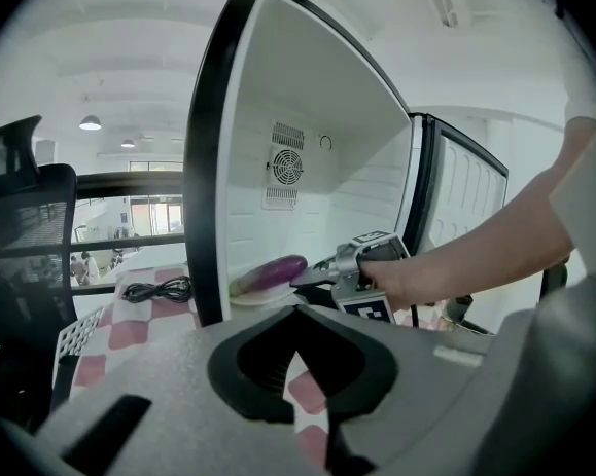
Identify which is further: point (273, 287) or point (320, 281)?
point (273, 287)

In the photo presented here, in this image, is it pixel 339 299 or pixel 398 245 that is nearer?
pixel 339 299

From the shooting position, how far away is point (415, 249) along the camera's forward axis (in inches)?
12.86

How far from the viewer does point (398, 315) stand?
35.5cm

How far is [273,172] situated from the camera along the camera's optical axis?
0.339m

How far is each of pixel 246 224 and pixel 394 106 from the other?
0.403 metres

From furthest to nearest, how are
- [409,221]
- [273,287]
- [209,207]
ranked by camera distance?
[409,221], [273,287], [209,207]

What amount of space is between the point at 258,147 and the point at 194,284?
302 millimetres

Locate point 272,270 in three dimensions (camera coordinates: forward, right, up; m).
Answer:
(0.282, -0.047, -0.061)

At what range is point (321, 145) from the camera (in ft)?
1.294

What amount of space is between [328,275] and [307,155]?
30.9 cm

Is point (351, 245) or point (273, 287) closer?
point (351, 245)

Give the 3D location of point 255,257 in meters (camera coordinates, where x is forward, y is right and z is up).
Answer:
(0.388, -0.108, -0.051)

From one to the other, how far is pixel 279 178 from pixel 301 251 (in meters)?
0.230

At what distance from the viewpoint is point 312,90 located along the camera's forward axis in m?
0.214

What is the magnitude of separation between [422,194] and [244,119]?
41.5 centimetres

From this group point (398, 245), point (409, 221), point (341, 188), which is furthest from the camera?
point (341, 188)

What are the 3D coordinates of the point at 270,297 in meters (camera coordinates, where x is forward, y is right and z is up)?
(0.282, -0.052, -0.114)

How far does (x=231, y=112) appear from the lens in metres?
0.083

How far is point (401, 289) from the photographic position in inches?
6.15

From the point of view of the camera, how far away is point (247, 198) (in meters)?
0.327

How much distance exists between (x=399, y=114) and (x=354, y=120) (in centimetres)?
10.6

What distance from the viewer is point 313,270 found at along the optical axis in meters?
0.260
